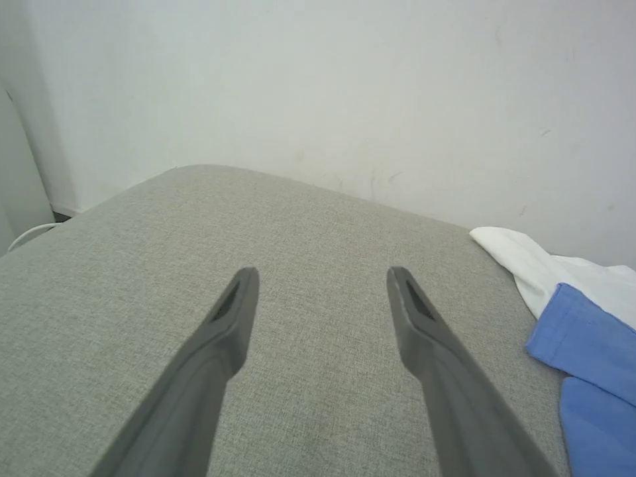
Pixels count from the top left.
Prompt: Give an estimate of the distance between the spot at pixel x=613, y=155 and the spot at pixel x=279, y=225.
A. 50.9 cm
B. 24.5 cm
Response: A. 50.9 cm

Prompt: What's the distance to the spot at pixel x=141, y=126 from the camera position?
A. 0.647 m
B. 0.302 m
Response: A. 0.647 m

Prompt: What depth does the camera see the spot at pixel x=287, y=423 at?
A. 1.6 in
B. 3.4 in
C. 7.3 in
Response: C. 7.3 in

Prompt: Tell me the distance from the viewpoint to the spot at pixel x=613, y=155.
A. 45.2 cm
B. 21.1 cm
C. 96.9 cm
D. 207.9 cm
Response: A. 45.2 cm

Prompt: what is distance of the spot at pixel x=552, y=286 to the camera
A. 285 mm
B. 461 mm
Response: A. 285 mm

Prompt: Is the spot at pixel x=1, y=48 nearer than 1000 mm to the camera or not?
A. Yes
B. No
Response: A. Yes

